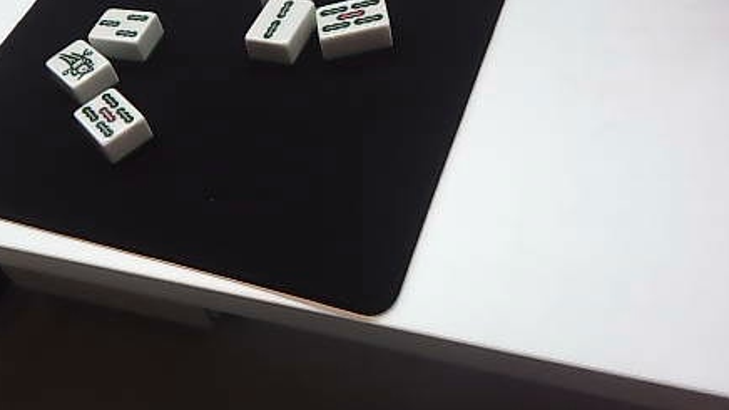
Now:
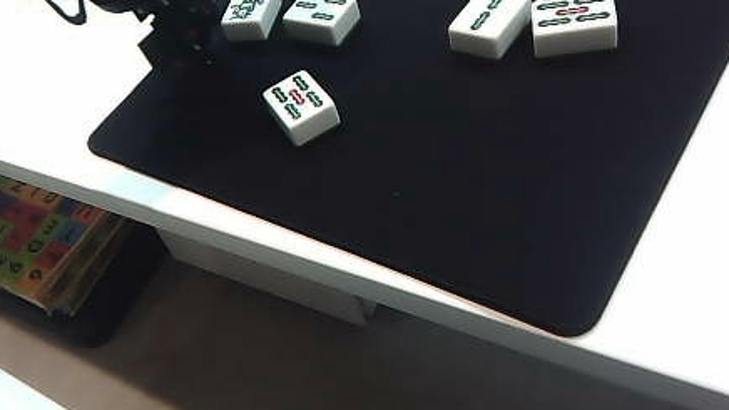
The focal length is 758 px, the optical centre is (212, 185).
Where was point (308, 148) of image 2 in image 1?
[122, 164]
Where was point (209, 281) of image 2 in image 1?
[55, 306]
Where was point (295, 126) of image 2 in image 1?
[108, 143]
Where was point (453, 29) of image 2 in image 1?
[249, 38]
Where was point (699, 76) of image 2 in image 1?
[461, 67]
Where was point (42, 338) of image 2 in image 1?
out of view
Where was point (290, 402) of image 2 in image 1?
out of view
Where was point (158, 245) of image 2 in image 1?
out of view
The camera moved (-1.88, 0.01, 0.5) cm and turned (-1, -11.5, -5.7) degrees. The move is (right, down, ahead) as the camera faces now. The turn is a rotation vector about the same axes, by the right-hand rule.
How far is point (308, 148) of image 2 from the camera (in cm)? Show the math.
In image 1: (122, 164)
Lens distortion: small
With the camera's turn undone = (122, 164) rotated by (1, 11.5, 5.7) degrees = (278, 150)
Parallax in x = 278 - 308 = -30 px
Pixels from centre = 278 - 212 = 66 px
Depth = (focal length × move right - pixels from centre × move ahead) / parallax = (758 × (-1.88) - 66 × 0.5) / (-30) = (-1425.04 - 33) / (-30) = -1458.04 / (-30) = 48.6 cm
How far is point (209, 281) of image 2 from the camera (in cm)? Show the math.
In image 1: (55, 306)
Lens distortion: small
With the camera's turn undone = (55, 306) rotated by (1, 11.5, 5.7) degrees = (199, 282)
Parallax in x = 199 - 209 = -10 px
Pixels from centre = 199 - 212 = -13 px
Depth = (focal length × move right - pixels from centre × move ahead) / parallax = (758 × (-1.88) - (-13) × 0.5) / (-10) = (-1425.04 - (-6.5)) / (-10) = -1418.54 / (-10) = 141.9 cm
